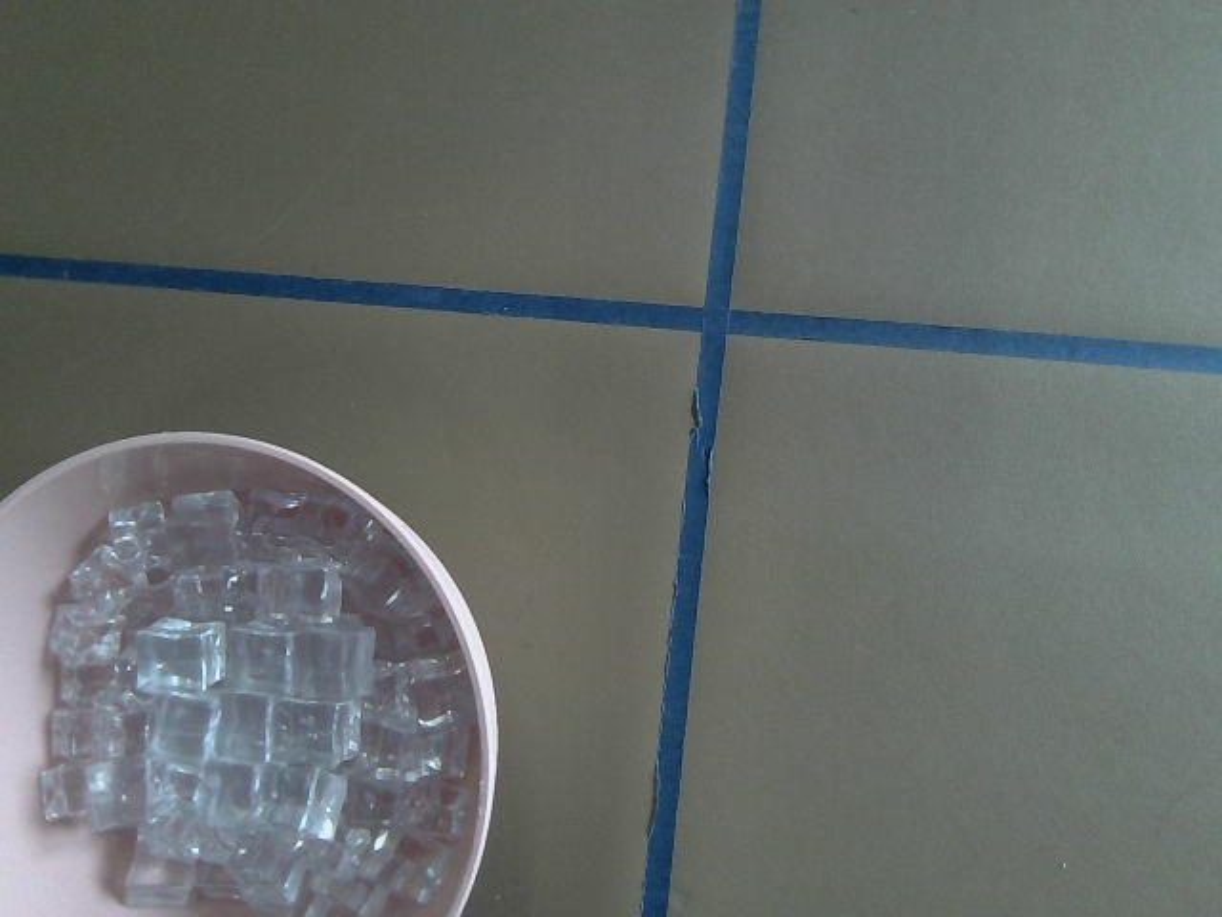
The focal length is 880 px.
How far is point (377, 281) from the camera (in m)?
0.380
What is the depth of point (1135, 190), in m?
0.346
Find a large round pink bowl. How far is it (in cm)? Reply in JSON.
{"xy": [58, 870], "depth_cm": 32.4}
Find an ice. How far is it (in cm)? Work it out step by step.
Pixel: (180, 654)
Edge pixels: (138, 656), (224, 656)
Apparent size = 224 - 138 = 86 px
True size ≈ 3.1 cm
Depth = focal length * true size / apparent size = 880 * 3.1 / 86 = 31.7 cm
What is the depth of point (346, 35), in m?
0.388
